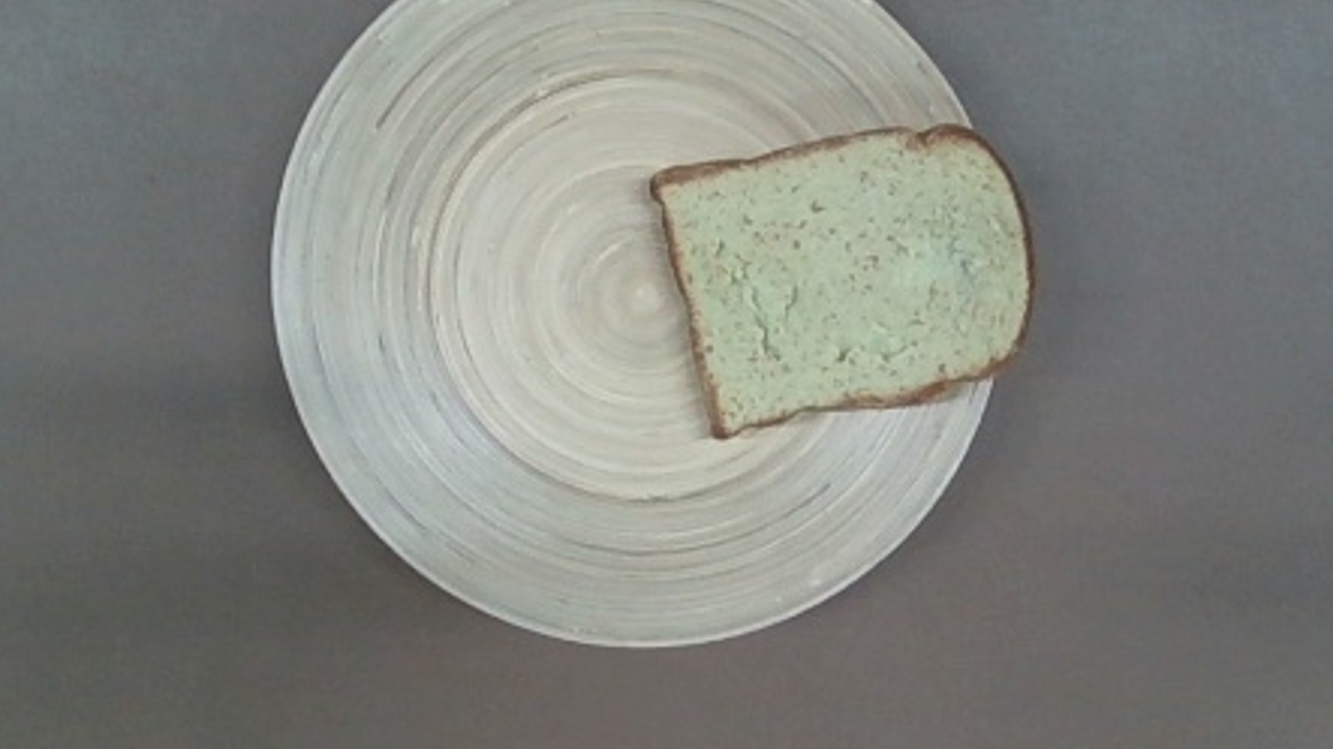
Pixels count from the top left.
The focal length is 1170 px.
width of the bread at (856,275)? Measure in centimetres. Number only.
14.0
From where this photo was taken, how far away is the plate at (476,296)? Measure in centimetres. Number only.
51.0
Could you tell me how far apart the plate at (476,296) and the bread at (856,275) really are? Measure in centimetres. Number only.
16.4
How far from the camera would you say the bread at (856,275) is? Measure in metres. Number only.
0.474
